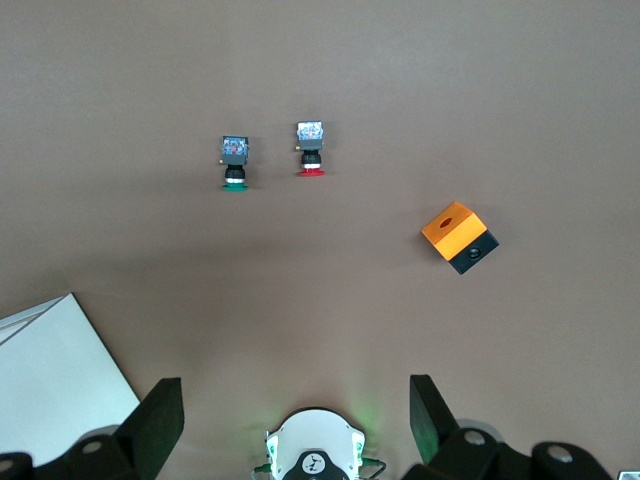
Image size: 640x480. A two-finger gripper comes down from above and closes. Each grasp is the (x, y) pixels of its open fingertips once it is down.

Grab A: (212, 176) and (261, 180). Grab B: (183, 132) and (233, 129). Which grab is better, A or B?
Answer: A

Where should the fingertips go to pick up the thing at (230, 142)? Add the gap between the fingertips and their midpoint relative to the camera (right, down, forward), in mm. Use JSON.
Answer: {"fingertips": [[218, 161], [254, 163]], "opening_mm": 54, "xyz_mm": [-128, -118, 576]}

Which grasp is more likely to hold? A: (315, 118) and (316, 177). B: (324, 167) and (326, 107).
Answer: A

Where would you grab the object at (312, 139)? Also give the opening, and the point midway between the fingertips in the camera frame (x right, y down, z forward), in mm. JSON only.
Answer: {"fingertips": [[293, 148], [328, 148]], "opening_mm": 51, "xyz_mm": [-17, -137, 572]}

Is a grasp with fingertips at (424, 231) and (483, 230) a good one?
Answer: No

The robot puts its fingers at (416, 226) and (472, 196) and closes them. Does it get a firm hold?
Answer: No

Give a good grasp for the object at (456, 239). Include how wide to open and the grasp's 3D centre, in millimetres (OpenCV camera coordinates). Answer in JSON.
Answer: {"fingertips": [[436, 258], [483, 218]], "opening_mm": 90, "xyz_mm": [206, -4, 580]}

